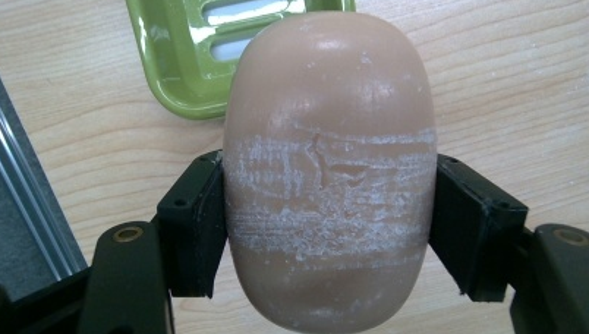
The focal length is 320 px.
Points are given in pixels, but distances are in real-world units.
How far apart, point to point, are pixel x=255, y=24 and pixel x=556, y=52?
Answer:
15.9 centimeters
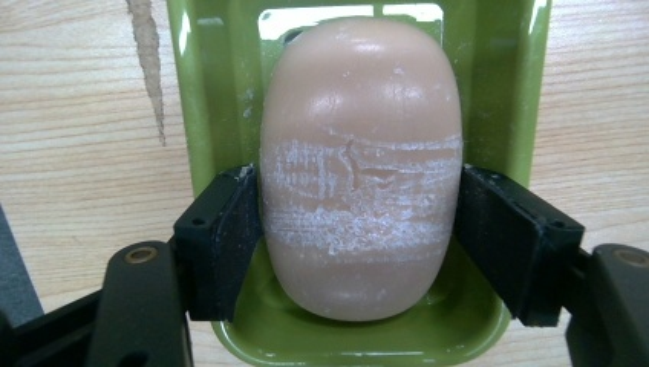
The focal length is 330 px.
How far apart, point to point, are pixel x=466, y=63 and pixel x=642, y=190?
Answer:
9.5 centimeters
